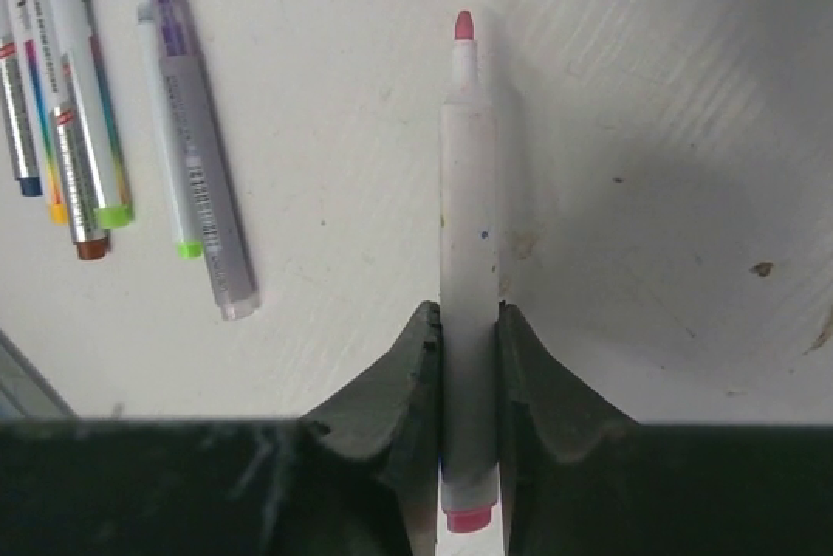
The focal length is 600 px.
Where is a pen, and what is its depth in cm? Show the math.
Location: (233, 284)
Edges: (180, 147), (218, 138)
Span in pixels = sqrt((218 - 180)**2 + (147 - 138)**2) = 39 px
Physical span ~ 1.1 cm
Distance = focal length * physical span / span in pixels = 600 * 1.1 / 39 = 16.9 cm
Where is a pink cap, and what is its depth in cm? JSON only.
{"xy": [463, 521], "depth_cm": 12.6}
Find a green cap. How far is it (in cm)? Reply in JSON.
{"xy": [191, 250], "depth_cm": 19.2}
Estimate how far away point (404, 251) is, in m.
0.164
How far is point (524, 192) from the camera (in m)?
0.144
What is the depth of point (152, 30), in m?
0.177
